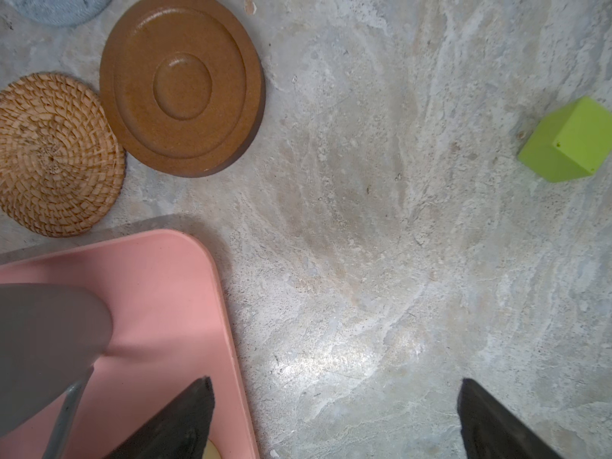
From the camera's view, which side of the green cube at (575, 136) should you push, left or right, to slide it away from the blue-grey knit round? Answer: left
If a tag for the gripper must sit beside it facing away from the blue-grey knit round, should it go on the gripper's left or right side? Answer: right
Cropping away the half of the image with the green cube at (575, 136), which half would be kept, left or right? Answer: left
